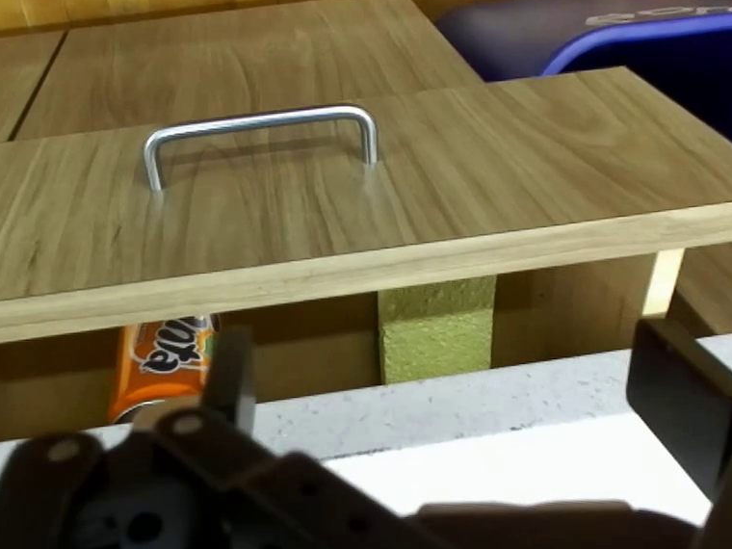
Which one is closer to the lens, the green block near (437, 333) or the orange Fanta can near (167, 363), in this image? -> The orange Fanta can.
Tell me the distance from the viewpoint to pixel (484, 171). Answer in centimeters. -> Around 32.8 centimeters.
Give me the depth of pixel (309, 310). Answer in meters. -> Around 0.422 meters.
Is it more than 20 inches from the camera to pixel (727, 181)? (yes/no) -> No.
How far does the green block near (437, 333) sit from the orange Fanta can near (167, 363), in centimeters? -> Around 17.0 centimeters.
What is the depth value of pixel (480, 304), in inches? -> Around 16.6 inches.
